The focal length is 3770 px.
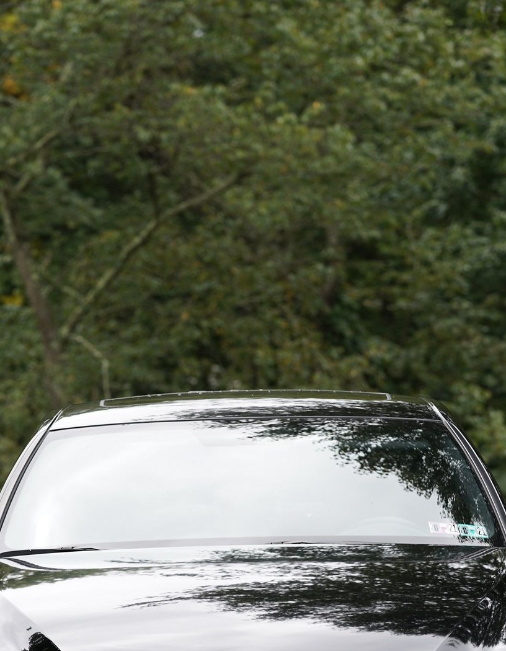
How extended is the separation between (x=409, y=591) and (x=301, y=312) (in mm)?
41186

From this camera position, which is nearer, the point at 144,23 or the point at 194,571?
the point at 194,571

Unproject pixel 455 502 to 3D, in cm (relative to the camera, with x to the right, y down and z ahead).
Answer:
(64, 56, 1184)

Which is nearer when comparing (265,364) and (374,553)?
(374,553)

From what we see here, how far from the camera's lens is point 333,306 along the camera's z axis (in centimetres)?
5361

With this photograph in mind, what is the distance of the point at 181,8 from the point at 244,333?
7.03 m

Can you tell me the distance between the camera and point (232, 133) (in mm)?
45827

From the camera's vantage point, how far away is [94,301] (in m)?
50.5

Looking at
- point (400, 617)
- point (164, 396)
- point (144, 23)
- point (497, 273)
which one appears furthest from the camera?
point (497, 273)

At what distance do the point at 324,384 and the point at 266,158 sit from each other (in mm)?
3858

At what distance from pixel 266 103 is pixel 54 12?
5.97 meters

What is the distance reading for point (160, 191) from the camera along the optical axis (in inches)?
2003

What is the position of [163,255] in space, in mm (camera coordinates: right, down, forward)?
(-1190, -926, 50109)

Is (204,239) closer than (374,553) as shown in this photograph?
No

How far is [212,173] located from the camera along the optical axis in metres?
47.6

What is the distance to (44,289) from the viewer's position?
5226 cm

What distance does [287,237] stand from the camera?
50733mm

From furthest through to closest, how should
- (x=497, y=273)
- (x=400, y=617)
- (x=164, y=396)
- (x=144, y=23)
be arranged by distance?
1. (x=497, y=273)
2. (x=144, y=23)
3. (x=164, y=396)
4. (x=400, y=617)

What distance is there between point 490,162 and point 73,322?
48.7ft

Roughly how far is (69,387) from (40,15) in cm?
649

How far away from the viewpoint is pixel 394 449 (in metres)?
12.3

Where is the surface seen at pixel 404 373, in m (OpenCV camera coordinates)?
(2.20, 0.70, 54.71)

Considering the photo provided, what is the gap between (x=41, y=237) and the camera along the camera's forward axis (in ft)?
182
